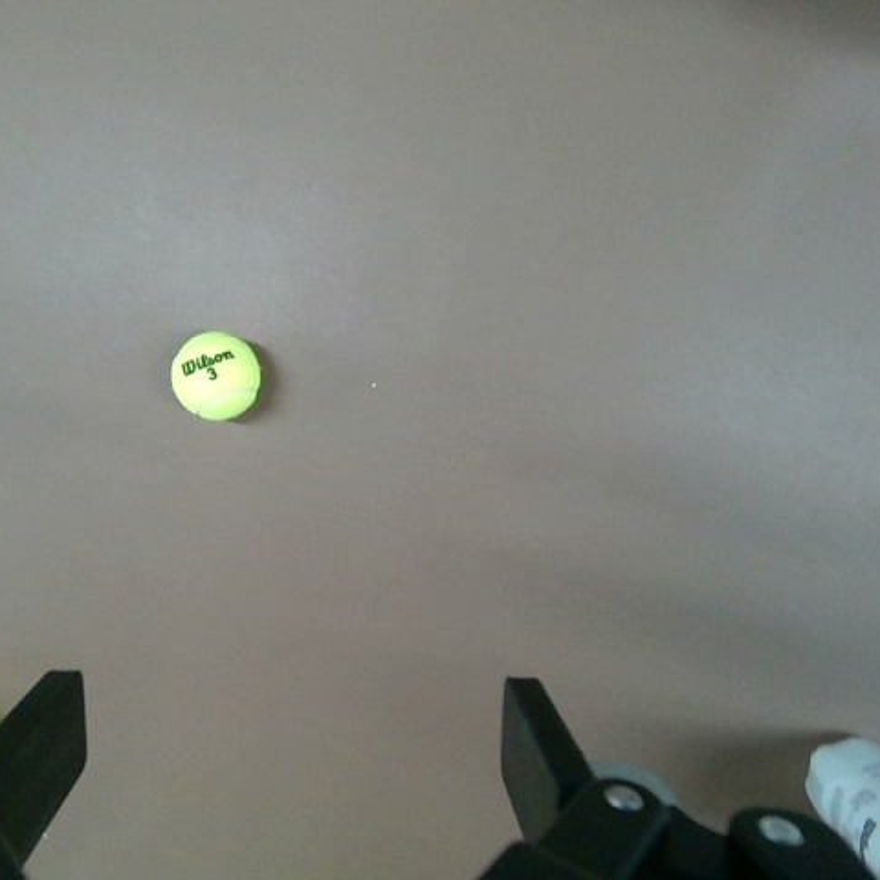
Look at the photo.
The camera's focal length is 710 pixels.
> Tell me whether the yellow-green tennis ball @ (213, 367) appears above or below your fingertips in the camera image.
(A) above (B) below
A
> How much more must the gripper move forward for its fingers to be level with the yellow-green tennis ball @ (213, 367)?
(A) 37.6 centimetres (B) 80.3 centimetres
A
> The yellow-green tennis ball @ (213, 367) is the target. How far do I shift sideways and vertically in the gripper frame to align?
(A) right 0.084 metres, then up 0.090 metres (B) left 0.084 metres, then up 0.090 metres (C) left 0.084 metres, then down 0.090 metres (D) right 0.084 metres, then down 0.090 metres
B
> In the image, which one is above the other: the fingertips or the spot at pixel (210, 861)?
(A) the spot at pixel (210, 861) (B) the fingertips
B
